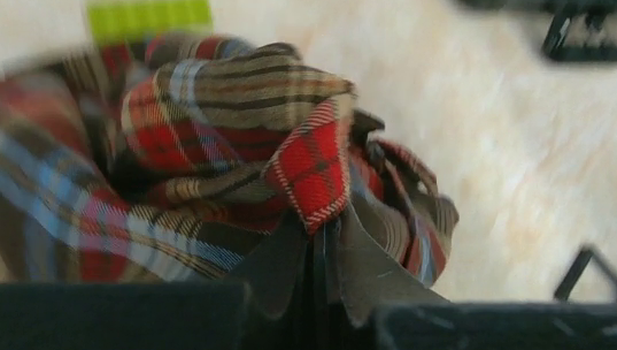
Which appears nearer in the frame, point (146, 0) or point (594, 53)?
point (146, 0)

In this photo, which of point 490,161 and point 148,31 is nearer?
point 148,31

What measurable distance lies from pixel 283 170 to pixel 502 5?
45.5 centimetres

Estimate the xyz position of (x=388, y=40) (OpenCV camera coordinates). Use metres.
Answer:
(0.078, -0.130, 0.471)

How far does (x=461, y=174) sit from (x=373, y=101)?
11.0cm

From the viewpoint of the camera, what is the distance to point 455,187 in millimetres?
469

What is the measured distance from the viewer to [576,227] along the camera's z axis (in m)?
0.504

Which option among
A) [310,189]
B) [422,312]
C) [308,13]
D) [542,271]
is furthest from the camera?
[542,271]

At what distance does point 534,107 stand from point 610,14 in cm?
13.9

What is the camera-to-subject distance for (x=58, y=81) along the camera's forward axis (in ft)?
1.113

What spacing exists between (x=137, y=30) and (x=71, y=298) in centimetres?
39.7

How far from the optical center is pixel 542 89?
1.703ft

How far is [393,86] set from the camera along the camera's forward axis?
46.5 cm

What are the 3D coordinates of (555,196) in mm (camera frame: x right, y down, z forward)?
(253, 21, 503)

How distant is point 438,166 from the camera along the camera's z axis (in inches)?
18.36

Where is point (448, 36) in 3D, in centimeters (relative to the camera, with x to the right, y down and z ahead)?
(14.3, -14.1, 49.3)

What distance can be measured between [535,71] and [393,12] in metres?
0.174

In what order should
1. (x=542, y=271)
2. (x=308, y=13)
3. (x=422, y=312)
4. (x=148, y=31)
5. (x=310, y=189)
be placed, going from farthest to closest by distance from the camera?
1. (x=542, y=271)
2. (x=308, y=13)
3. (x=148, y=31)
4. (x=310, y=189)
5. (x=422, y=312)

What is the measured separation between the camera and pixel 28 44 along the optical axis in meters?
0.376

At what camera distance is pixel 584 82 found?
0.539m

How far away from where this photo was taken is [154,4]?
0.403 metres

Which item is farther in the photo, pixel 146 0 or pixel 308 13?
pixel 308 13
